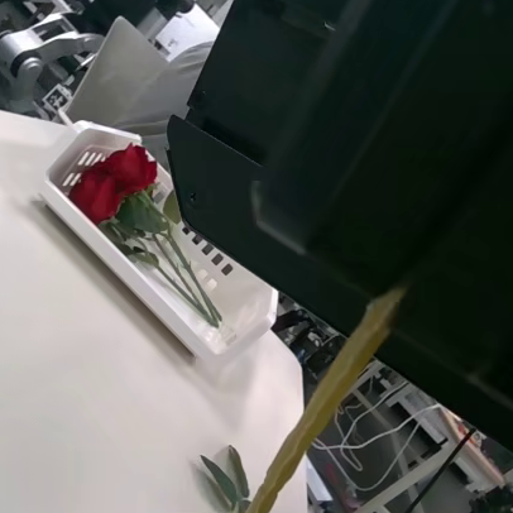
In reality, the red flower @ <99, 193> is 6 cm wide.
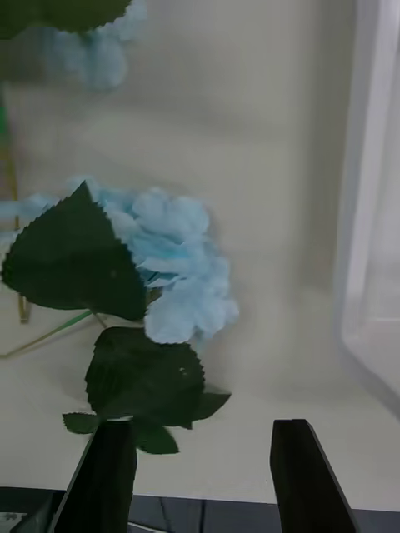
In reality, the big leaf @ <122, 371> is 9 cm wide.
